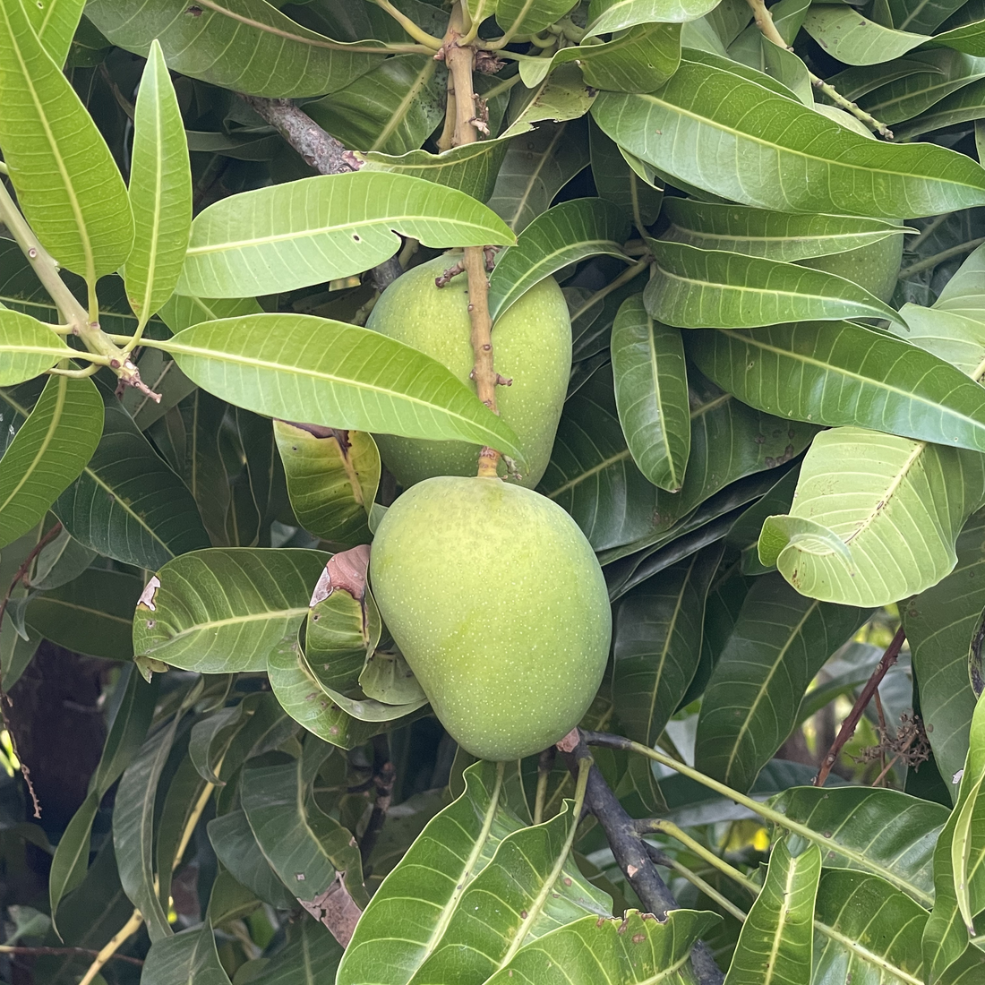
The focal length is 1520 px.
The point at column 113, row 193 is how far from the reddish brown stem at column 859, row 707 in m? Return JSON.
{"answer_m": 0.455}
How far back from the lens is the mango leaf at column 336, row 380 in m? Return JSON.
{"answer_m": 0.563}
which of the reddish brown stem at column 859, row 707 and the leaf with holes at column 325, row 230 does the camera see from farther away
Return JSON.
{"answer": "reddish brown stem"}
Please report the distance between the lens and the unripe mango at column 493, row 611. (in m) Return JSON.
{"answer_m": 0.593}
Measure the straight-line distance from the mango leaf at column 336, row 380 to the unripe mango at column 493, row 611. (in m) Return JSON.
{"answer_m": 0.110}
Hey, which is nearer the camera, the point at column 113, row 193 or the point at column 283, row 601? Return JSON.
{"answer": "point at column 113, row 193"}
